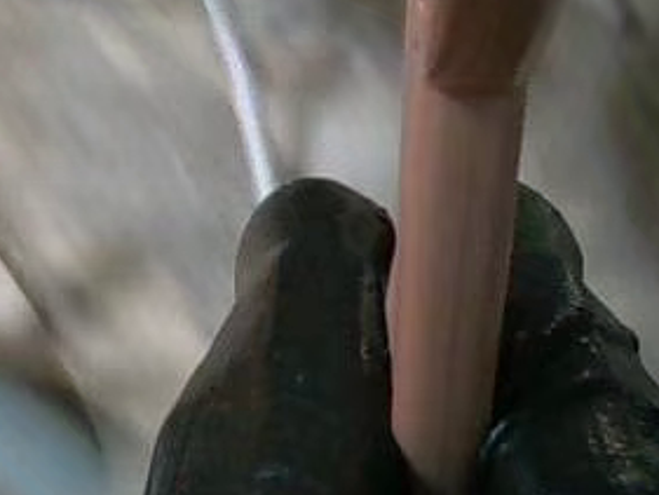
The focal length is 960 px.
Query: The spot at pixel [266, 148] further away than the spot at pixel [526, 421]?
Result: Yes
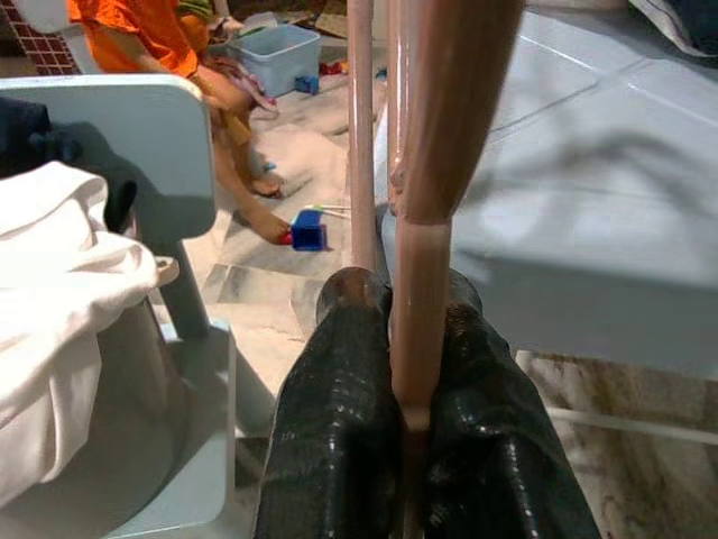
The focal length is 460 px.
Query: The spot at pixel [282, 231] further away than the spot at pixel [63, 390]?
Result: Yes
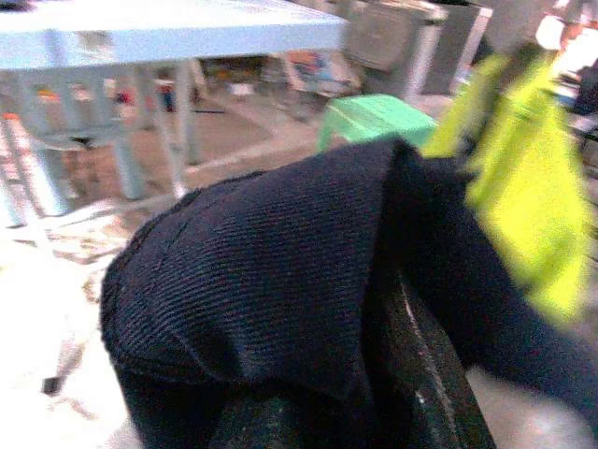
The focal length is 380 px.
Query: The spot at pixel [159, 252] further away than the spot at pixel [101, 140]?
Result: No
